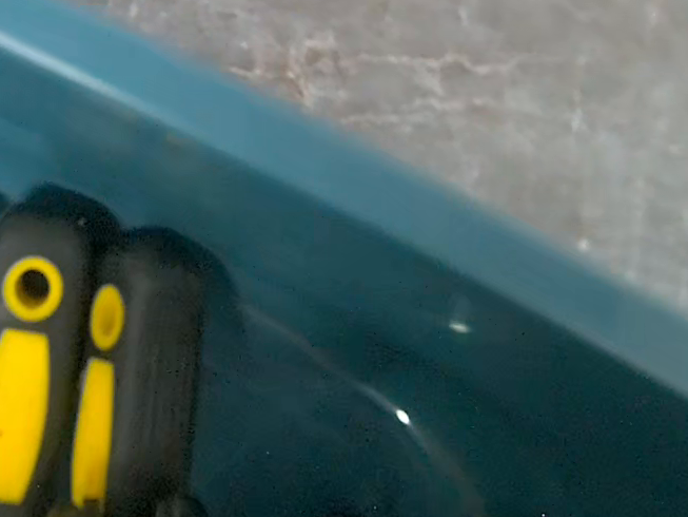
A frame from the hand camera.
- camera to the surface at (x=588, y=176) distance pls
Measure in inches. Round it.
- approximately 6 in
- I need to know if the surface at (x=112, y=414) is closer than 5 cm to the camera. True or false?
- false
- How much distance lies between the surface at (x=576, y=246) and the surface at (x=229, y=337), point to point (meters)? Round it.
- approximately 0.07 m
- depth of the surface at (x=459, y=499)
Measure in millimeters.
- approximately 117 mm
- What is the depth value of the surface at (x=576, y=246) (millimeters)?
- approximately 142 mm
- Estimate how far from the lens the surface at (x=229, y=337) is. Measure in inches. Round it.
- approximately 4 in
